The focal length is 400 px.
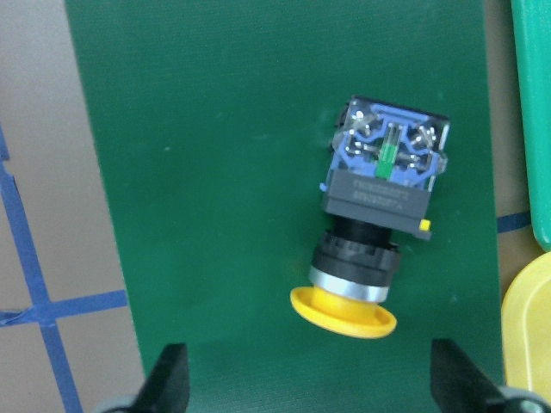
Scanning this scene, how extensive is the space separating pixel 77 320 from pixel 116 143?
134 millimetres

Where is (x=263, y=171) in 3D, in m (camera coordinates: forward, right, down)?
(0.154, -0.005, -0.013)

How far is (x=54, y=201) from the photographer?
0.723ft

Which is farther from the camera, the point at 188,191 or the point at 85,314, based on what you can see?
the point at 85,314

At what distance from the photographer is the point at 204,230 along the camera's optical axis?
0.156 m

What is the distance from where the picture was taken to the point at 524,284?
20.7 centimetres

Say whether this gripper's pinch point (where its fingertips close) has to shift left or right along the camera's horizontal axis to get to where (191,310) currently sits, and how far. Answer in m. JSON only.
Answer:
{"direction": "left", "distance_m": 0.046}

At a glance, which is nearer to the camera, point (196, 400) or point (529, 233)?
point (196, 400)

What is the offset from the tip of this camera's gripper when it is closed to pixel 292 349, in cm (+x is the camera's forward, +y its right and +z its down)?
(0.5, -0.6, 0.1)

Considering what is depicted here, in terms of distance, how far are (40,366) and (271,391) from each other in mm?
153

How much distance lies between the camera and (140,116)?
5.82 inches

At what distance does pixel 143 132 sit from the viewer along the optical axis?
14.9 centimetres

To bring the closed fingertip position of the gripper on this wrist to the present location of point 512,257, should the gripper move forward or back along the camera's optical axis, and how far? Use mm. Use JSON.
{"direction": "forward", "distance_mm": 72}

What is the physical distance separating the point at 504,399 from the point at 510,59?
0.596 ft

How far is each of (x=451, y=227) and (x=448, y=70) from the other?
2.39 inches

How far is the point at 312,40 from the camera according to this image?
14.7 centimetres

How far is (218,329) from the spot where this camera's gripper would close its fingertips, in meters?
0.037

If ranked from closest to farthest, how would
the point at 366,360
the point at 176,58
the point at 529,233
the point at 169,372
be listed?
1. the point at 169,372
2. the point at 176,58
3. the point at 366,360
4. the point at 529,233

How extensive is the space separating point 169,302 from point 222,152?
0.206ft

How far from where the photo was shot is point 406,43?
0.149 m

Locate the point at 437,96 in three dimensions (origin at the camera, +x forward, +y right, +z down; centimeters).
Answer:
(15.2, 6.1, -4.2)

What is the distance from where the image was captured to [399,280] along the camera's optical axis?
0.163 metres

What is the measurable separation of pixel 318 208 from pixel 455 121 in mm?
62

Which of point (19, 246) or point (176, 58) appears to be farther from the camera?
point (19, 246)

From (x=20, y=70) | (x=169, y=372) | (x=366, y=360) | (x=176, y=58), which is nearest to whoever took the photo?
(x=169, y=372)

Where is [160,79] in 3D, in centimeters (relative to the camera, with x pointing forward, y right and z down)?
(14.6, -4.3, -4.6)

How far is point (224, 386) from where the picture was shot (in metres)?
0.165
